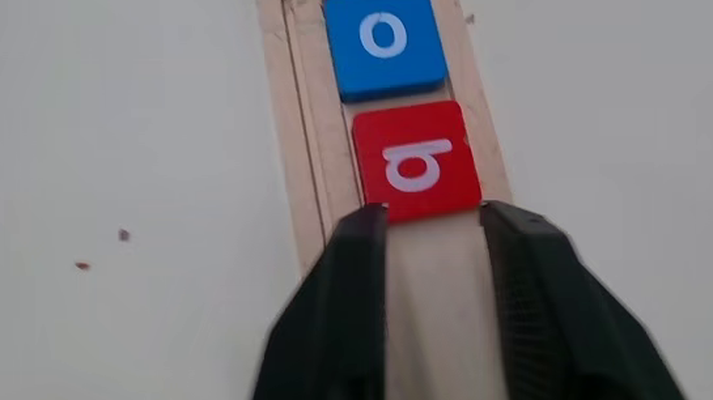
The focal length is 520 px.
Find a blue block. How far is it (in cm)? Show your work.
Pixel: (385, 43)
Edges: (332, 51), (438, 33)
Size in the image = sqrt((438 - 332)**2 + (51 - 33)**2) = 108 px
Real size ~ 2.9 cm
Depth = focal length * real size / size in the image = 520 * 2.9 / 108 = 14.0 cm
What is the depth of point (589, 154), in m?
0.147
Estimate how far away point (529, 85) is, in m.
0.150
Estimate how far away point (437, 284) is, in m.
0.115
